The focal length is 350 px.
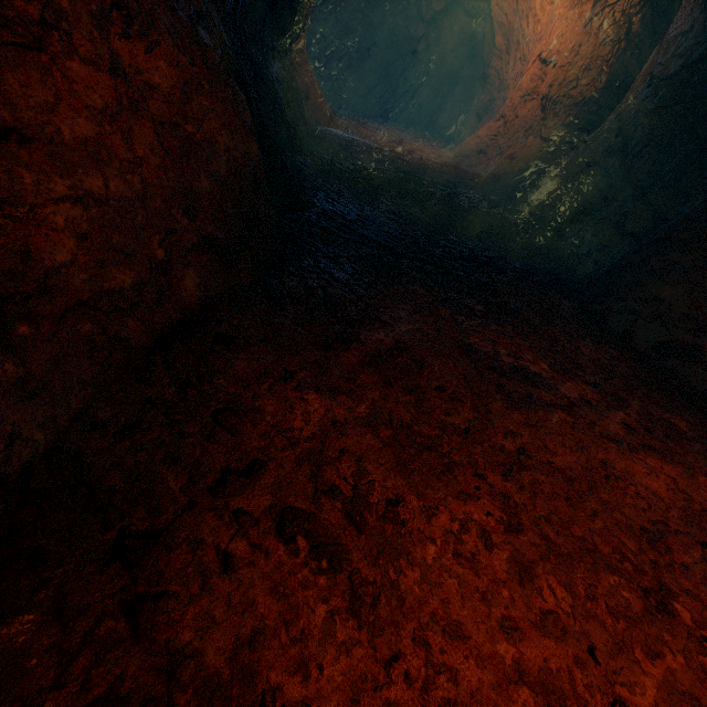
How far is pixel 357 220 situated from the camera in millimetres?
3910

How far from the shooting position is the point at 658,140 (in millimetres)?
4605

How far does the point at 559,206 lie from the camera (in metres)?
5.53

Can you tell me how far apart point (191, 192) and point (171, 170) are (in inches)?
5.1

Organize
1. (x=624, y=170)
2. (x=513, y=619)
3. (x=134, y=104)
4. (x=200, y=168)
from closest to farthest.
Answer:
1. (x=513, y=619)
2. (x=134, y=104)
3. (x=200, y=168)
4. (x=624, y=170)

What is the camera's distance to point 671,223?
142 inches

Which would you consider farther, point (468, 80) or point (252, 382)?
point (468, 80)

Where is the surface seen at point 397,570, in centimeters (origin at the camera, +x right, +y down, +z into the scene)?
(16, 78, 128)

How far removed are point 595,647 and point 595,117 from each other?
25.7 ft

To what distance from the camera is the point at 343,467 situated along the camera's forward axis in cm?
151

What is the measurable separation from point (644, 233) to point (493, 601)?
490 cm

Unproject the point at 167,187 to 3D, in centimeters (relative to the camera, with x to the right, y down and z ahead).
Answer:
(-88, -78, 166)

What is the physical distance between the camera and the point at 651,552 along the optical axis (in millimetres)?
1644

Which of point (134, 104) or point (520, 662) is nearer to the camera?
point (520, 662)

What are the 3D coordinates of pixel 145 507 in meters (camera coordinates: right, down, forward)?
(-0.70, 0.52, 1.18)

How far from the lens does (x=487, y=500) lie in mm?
1596

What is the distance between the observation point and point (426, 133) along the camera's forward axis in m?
12.4

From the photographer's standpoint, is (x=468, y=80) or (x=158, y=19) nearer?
(x=158, y=19)

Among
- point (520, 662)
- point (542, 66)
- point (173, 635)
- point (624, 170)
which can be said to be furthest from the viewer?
point (542, 66)

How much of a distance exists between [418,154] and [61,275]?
9.45 metres

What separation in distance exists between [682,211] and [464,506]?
4669 mm

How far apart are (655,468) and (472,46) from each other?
14.9m

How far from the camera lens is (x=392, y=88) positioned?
12883 mm
